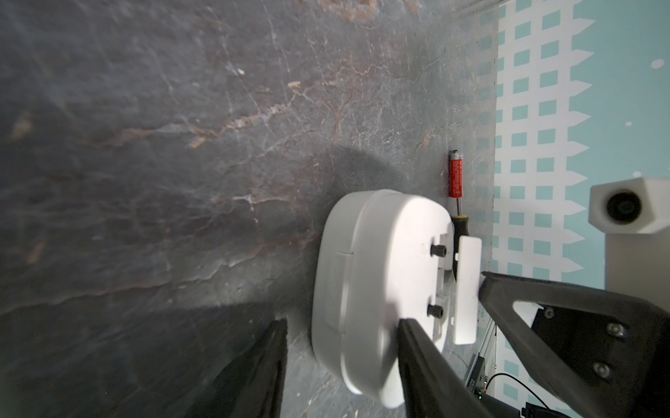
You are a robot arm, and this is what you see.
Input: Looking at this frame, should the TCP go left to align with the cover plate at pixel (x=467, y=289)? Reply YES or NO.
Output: NO
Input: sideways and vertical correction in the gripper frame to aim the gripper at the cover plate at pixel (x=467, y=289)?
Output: 8.2 cm to the right, 2.6 cm down
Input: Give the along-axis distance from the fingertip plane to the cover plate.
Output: 4.8 cm
